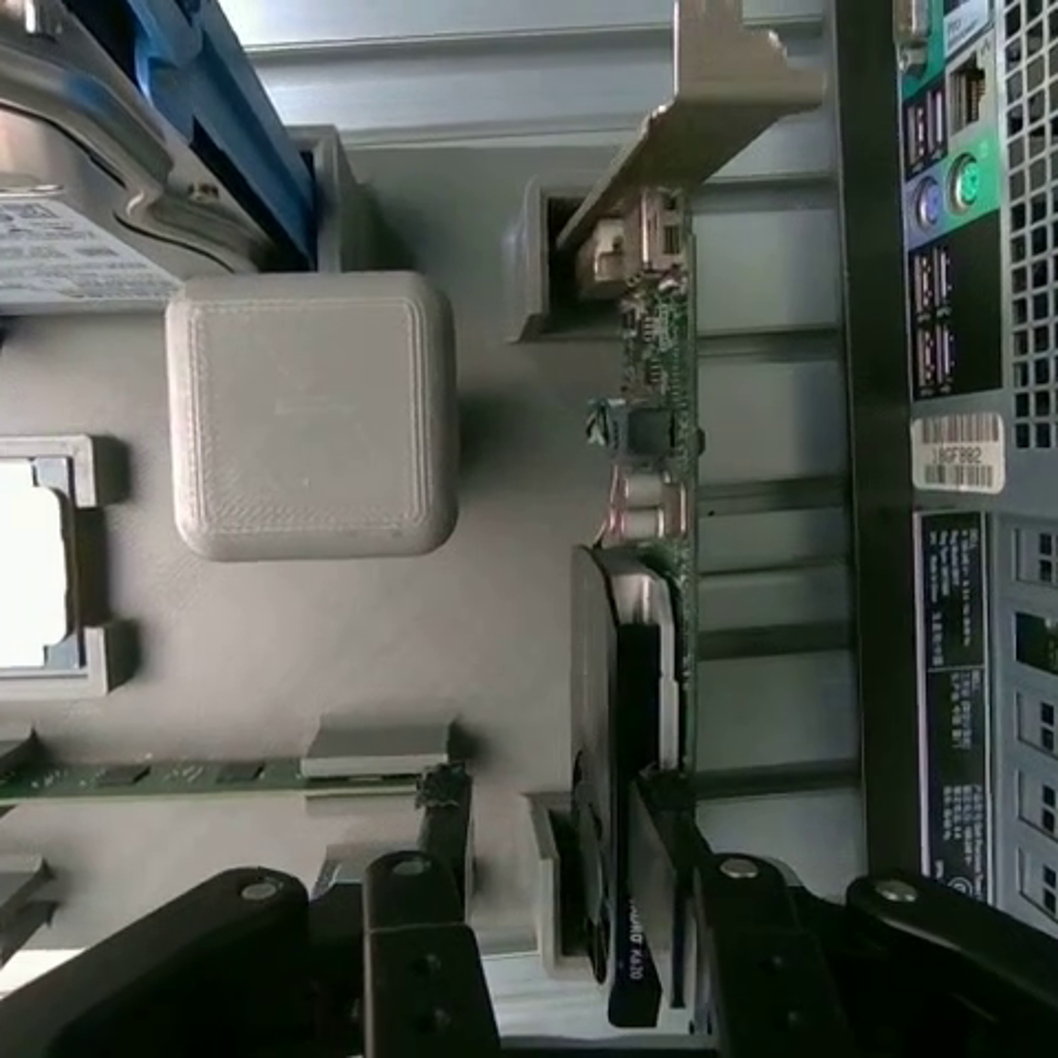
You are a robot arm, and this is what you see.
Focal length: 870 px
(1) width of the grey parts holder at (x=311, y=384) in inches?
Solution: 1.1
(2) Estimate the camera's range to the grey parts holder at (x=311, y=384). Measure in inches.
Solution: 3.4
